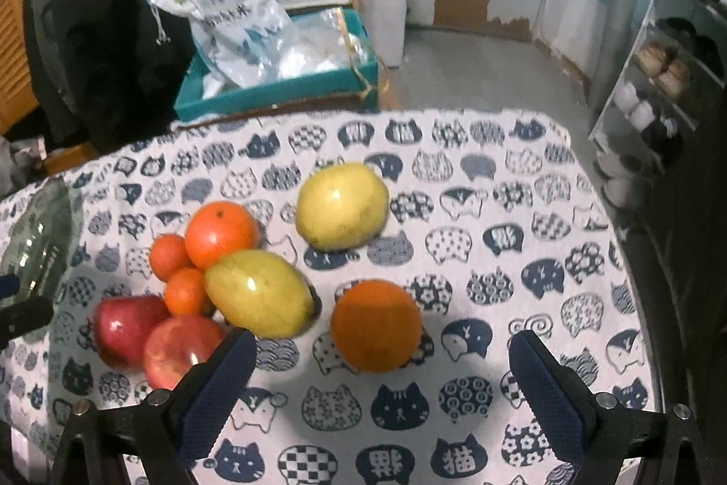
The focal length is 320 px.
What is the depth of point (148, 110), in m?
0.569
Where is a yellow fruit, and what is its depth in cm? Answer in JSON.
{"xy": [343, 207], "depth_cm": 23.3}
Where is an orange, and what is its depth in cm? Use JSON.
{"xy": [376, 319], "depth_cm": 19.6}
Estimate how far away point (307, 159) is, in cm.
31.4
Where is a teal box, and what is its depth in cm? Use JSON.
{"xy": [190, 105], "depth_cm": 40.4}
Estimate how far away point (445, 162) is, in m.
0.317
